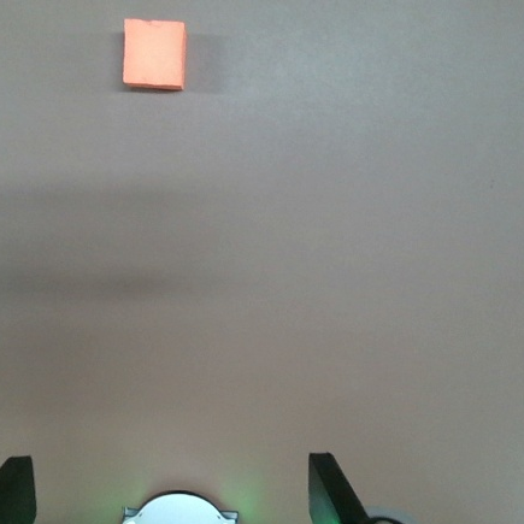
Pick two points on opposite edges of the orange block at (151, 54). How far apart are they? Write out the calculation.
True size: about 6.7 cm
Opposite edges: (123, 53), (186, 56)
Size in pixels = sqrt((186 - 123)^2 + (56 - 53)^2) = 63 px
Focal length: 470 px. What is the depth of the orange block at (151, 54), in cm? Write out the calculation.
Depth = focal length * true size / size in pixels = 470 * 6.7 / 63 = 50.0 cm
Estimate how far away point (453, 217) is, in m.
0.584
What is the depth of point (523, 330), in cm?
63.3
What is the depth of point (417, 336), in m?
0.641
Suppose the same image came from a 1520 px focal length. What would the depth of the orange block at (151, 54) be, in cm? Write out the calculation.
Depth = focal length * true size / size in pixels = 1520 * 6.7 / 63 = 161.7 cm
